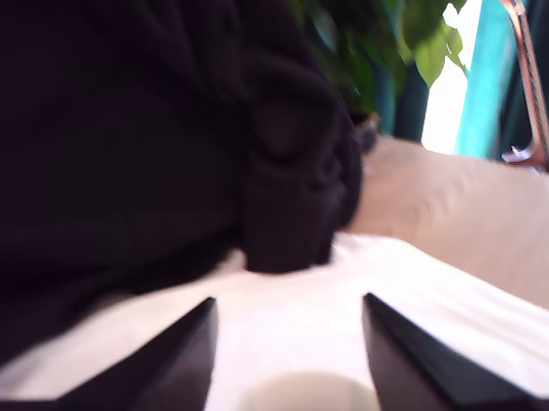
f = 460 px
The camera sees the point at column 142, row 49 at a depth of 27 cm.
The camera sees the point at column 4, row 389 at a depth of 30 cm.
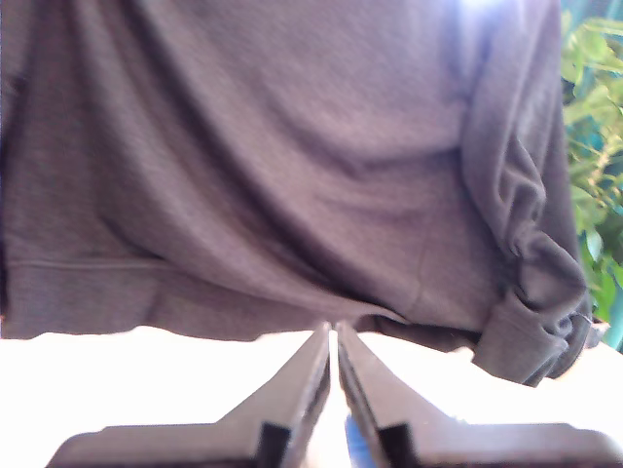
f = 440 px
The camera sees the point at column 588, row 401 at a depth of 48 cm.
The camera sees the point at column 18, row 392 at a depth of 33 cm.
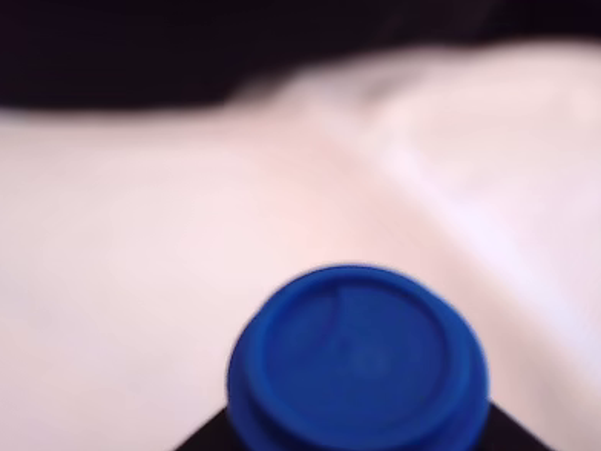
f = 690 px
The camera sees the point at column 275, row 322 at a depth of 9 cm.
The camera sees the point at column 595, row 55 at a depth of 30 cm.
